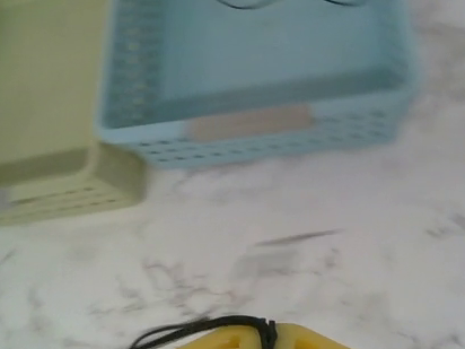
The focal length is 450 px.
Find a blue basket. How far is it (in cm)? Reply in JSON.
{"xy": [210, 84], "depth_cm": 38.8}
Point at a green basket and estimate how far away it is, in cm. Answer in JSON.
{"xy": [5, 35], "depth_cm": 47.5}
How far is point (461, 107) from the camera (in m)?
0.332
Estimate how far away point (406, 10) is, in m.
0.276
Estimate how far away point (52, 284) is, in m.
0.356
